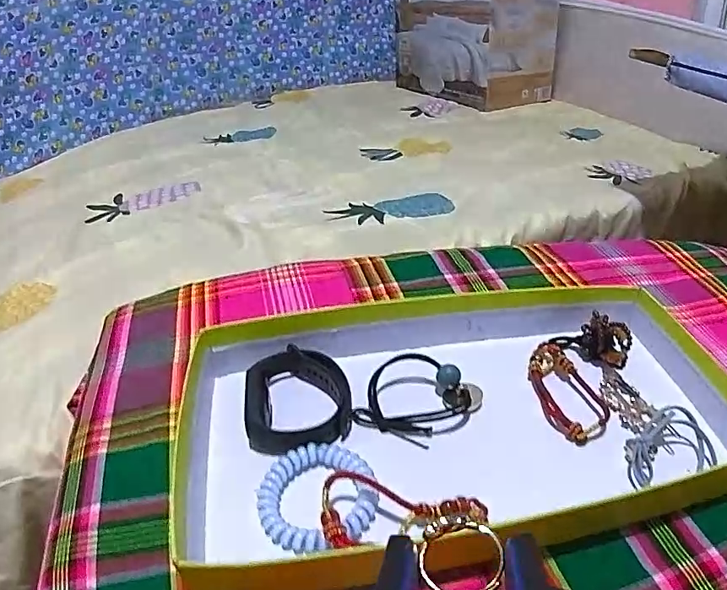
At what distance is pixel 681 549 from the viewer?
178 mm

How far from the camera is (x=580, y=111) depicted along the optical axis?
138.8cm

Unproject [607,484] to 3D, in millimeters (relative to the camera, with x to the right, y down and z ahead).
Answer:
(114, 87, 213)

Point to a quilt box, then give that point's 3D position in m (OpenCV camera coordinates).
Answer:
(479,22), at (0.266, -0.750, 1.241)

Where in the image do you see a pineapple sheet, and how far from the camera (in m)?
[211, 188], 0.825 m

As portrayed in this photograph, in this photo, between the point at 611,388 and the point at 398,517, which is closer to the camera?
the point at 398,517

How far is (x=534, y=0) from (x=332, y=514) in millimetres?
1477

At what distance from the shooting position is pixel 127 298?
0.529 m

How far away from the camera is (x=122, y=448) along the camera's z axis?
247mm

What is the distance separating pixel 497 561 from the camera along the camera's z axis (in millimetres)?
184

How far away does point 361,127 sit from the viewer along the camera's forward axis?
1.132 metres

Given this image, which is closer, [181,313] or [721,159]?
[181,313]

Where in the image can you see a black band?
(295, 397)

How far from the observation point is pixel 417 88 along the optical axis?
5.077ft

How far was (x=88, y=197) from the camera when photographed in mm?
858

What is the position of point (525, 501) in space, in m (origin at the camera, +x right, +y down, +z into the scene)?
(0.071, 0.091, 0.209)

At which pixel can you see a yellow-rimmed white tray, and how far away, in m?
(635, 507), 0.180 m

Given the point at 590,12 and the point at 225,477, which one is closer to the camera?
the point at 225,477

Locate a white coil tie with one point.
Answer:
(312,497)

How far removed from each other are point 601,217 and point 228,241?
0.530 meters

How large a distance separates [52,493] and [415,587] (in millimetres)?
386

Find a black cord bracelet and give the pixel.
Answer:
[420, 397]

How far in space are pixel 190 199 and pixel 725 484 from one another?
78.2cm
